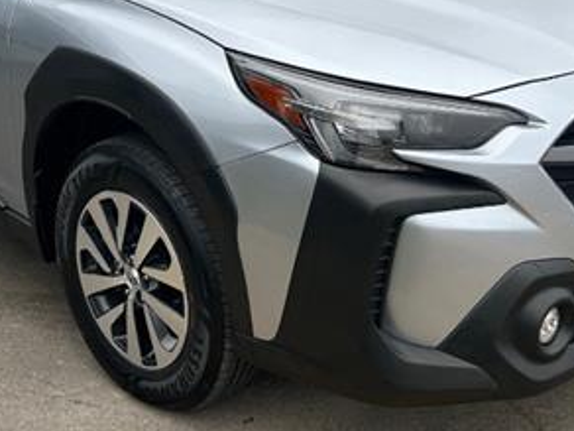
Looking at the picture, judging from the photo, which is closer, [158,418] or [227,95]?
[227,95]

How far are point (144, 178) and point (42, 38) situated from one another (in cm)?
59

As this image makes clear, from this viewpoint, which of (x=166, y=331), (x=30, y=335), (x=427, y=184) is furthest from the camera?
(x=30, y=335)

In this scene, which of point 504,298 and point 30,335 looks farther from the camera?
point 30,335

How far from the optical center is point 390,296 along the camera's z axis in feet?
7.56

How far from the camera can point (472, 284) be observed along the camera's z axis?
2254 millimetres

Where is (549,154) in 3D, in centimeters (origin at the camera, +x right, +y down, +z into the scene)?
(58, -14, 227)

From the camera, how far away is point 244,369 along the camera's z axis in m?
2.76

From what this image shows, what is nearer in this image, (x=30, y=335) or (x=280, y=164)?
(x=280, y=164)

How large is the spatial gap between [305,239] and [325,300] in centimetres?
15

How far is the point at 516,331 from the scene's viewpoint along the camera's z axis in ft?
7.52

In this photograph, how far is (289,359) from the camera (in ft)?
8.10

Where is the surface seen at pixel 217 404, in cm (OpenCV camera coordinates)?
(-21, 55, 293)

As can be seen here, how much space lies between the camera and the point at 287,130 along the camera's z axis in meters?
2.30

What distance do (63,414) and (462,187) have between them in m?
1.46

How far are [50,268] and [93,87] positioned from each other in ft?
4.95

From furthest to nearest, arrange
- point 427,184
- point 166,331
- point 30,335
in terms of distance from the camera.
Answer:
point 30,335 → point 166,331 → point 427,184

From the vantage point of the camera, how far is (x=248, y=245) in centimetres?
242

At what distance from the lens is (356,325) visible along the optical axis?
2321mm

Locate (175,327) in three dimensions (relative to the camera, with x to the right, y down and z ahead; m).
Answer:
(-0.31, 0.31, 2.77)

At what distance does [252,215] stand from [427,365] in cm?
53

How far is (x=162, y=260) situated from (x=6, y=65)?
0.84 meters

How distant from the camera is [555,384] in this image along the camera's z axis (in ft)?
7.85
